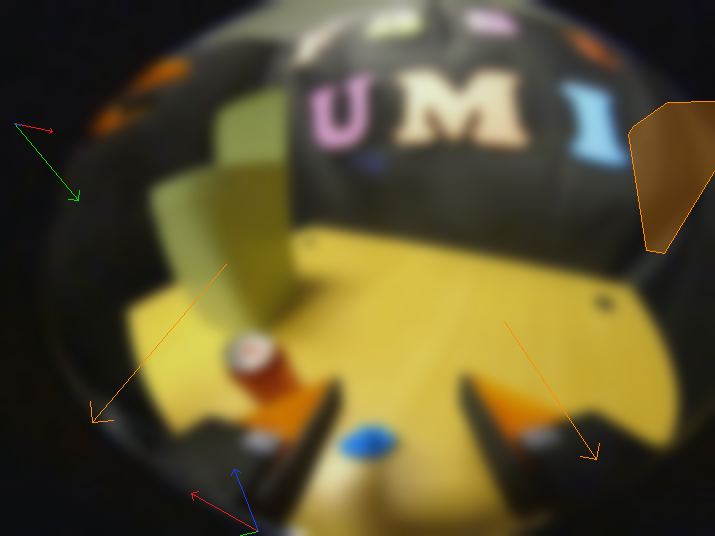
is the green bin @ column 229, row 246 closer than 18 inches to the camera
yes
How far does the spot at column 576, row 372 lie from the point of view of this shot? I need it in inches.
about 7.5 inches
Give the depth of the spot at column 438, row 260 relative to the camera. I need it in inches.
about 21.9 inches
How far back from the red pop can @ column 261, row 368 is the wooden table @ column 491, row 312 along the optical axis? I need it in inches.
about 7.1 inches
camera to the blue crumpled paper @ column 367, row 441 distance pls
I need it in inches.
about 6.6 inches
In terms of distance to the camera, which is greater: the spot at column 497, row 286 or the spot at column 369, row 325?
the spot at column 497, row 286
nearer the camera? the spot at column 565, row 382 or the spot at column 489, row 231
the spot at column 565, row 382
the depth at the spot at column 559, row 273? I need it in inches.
about 17.3 inches
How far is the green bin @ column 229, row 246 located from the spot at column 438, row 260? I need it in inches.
about 18.1 inches
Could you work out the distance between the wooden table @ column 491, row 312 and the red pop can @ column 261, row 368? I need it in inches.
about 14.2 inches
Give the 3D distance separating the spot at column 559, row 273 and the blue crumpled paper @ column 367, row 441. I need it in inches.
about 23.5 inches
